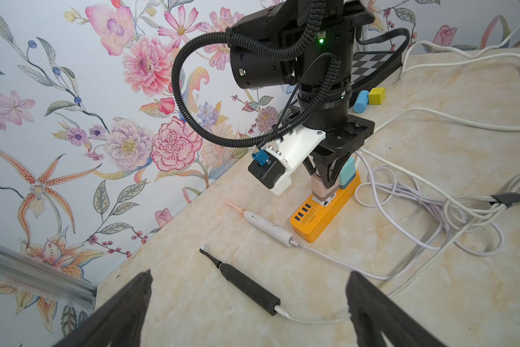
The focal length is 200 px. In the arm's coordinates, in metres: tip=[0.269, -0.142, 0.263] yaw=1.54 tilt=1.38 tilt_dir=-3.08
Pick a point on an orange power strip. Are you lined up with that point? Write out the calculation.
Orange power strip: pixel (312, 216)
Where the gripper would land if lowered vertically: below the picture
Offset right in the picture: about 0.019 m
Offset up in the picture: about 0.187 m
Picture right, in the arm's axes = (cos(yaw), sin(yaw)) = (cos(1.54), sin(1.54)) = (0.031, 1.000)
Picture up, in the arm's axes = (-sin(yaw), cos(yaw)) = (-1.000, 0.031)
Move = offset right * picture right + offset up * picture up = 0.019 * (0.031, 1.000) + 0.187 * (-1.000, 0.031) = (-0.186, 0.025) m
Goal = tip + move = (0.269, -0.142) + (-0.186, 0.025) = (0.083, -0.117) m
Length of the move = sqrt((-0.186)^2 + 0.025^2) = 0.188 m
Lined up (within 0.02 m)? 0.188 >= 0.02, so no
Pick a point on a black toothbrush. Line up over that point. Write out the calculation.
Black toothbrush: pixel (249, 287)
Where the gripper would land if lowered vertically: below the picture
Offset right in the picture: about -0.112 m
Offset up in the picture: about 0.103 m
Picture right, in the arm's axes = (cos(yaw), sin(yaw)) = (cos(1.54), sin(1.54)) = (0.031, 1.000)
Picture up, in the arm's axes = (-sin(yaw), cos(yaw)) = (-1.000, 0.031)
Move = offset right * picture right + offset up * picture up = -0.112 * (0.031, 1.000) + 0.103 * (-1.000, 0.031) = (-0.106, -0.109) m
Goal = tip + move = (0.269, -0.142) + (-0.106, -0.109) = (0.163, -0.251) m
Length of the move = sqrt((-0.106)^2 + (-0.109)^2) = 0.152 m
Lined up before the move (within 0.02 m)? 0.152 >= 0.02, so no
